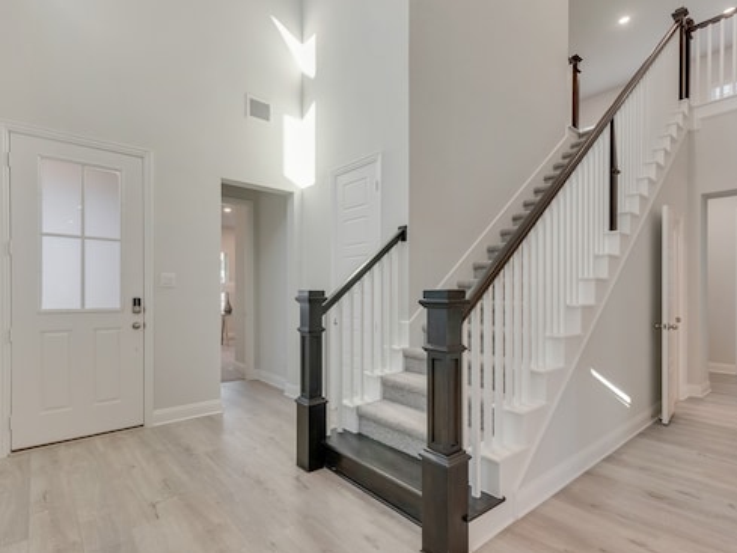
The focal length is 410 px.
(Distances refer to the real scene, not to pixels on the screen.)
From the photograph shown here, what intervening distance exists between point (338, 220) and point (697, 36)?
5152 mm

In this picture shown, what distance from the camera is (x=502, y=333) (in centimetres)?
209

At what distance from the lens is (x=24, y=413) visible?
8.80ft

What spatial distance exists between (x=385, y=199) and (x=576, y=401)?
1968 mm

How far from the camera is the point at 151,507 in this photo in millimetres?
2047

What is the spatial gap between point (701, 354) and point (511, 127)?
10.6 ft

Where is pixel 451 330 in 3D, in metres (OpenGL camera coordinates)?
(0.33, -0.23, -1.73)

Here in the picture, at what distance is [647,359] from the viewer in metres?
3.57

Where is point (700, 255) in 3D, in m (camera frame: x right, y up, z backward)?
(3.48, 0.21, -4.68)

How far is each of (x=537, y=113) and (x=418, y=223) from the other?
204 centimetres

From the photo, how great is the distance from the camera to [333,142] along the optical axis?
398 cm

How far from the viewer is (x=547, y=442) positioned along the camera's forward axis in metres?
2.34

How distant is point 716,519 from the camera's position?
214 centimetres

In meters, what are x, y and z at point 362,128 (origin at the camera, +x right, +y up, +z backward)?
(-0.07, 1.28, -3.66)

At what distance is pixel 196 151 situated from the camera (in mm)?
3611

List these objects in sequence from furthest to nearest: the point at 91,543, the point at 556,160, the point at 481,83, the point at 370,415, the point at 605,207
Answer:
1. the point at 556,160
2. the point at 481,83
3. the point at 605,207
4. the point at 370,415
5. the point at 91,543

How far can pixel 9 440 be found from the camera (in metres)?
2.61

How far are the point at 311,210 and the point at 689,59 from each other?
13.6 feet

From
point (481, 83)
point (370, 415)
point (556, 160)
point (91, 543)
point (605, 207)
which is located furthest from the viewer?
point (556, 160)

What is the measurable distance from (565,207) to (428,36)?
72.2 inches

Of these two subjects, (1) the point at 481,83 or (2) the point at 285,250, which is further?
(2) the point at 285,250

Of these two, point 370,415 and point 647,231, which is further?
point 647,231

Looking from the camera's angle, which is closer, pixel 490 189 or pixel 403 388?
pixel 403 388
